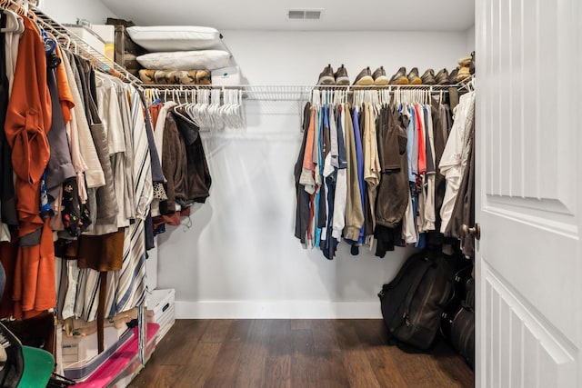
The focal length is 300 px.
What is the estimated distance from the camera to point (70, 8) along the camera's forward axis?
5.79ft

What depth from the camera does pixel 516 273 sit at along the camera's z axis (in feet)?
2.43

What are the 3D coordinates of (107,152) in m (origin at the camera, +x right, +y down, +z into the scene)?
(-0.73, -0.17, 1.19)

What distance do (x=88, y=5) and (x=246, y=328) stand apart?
242 centimetres

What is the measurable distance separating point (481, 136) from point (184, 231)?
82.8 inches

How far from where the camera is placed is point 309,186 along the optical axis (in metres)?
1.90

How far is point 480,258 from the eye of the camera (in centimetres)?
100

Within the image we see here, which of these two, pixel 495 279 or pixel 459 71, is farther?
pixel 459 71

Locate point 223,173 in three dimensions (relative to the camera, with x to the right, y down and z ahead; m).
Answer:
(-0.54, -0.17, 2.37)

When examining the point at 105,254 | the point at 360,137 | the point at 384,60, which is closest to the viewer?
the point at 105,254

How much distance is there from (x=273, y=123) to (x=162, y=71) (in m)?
0.85

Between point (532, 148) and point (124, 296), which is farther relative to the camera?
point (124, 296)

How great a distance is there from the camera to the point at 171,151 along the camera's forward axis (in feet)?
5.93

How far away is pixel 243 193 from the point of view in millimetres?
2385

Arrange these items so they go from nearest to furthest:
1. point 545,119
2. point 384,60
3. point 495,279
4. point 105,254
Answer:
point 545,119, point 495,279, point 105,254, point 384,60

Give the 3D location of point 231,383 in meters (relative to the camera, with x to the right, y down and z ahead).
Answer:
(-0.32, 1.03, 1.62)

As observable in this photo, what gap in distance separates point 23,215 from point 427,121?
200cm

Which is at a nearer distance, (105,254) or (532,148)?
(532,148)

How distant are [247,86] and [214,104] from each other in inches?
11.5

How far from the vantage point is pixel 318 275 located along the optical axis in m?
2.39

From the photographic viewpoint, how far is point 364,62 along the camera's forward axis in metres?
2.37

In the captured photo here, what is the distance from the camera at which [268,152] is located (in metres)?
2.37

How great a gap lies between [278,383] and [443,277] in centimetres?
125
